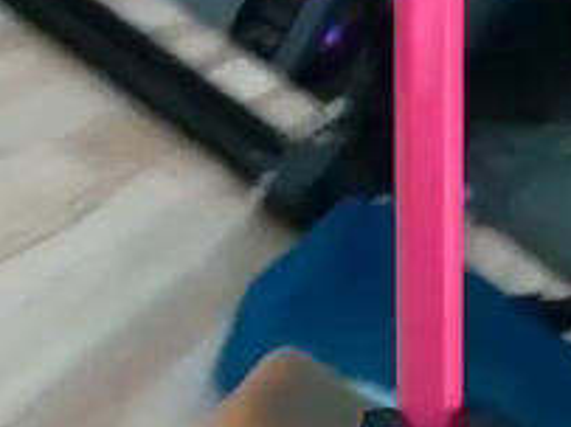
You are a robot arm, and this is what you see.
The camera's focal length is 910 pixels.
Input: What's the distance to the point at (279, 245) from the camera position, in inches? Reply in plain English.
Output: Roughly 26.5 in from the viewpoint.
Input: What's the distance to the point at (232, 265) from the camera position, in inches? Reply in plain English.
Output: Roughly 24.8 in from the viewpoint.
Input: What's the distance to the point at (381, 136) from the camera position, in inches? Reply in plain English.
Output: Roughly 27.1 in from the viewpoint.
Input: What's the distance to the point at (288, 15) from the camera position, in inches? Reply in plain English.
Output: Roughly 105.6 in from the viewpoint.
